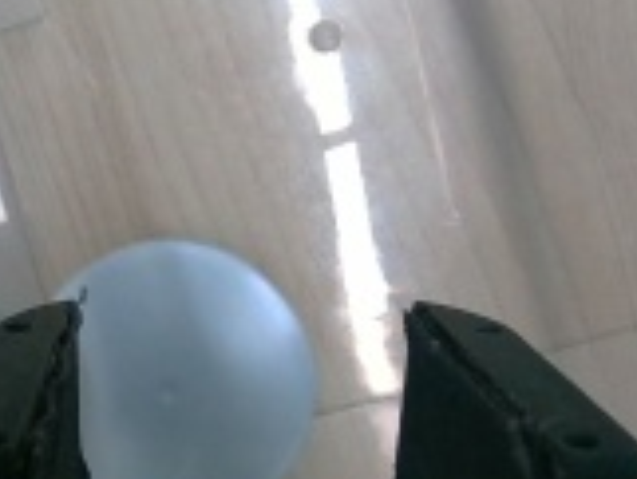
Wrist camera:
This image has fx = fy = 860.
From where the picture was taken, the spot at pixel (199, 457) is about 165 millimetres away.
Measured from the camera, the spot at pixel (540, 326) is 183 millimetres away.
The camera sees the spot at pixel (164, 401) at a depth of 163 millimetres.
The spot at pixel (199, 397) is at a depth of 165 millimetres.
